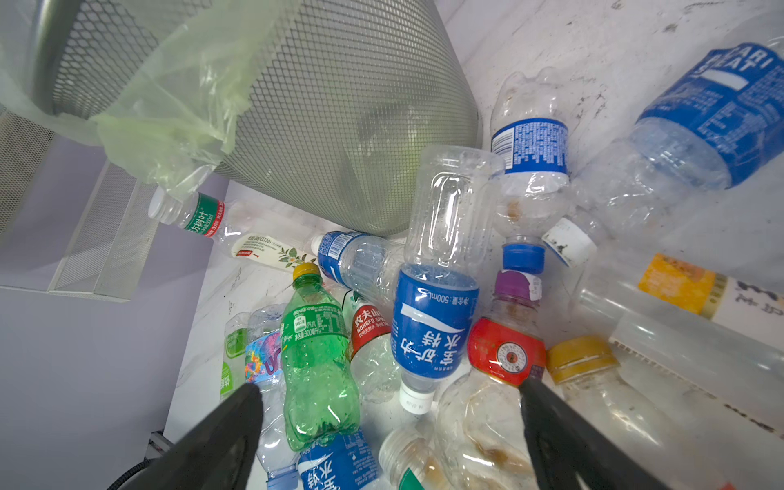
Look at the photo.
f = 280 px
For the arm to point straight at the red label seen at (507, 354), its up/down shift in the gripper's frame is 6.0 centimetres down.
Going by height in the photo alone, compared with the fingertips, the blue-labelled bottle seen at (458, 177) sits higher.
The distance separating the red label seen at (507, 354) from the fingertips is 12.3 centimetres.
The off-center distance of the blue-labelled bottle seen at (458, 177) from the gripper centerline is 5.5 centimetres right.
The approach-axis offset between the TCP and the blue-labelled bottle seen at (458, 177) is 13.6 centimetres.
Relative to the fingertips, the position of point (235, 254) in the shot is higher.
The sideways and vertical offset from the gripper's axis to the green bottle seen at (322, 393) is 5.2 centimetres left and 12.5 centimetres down.
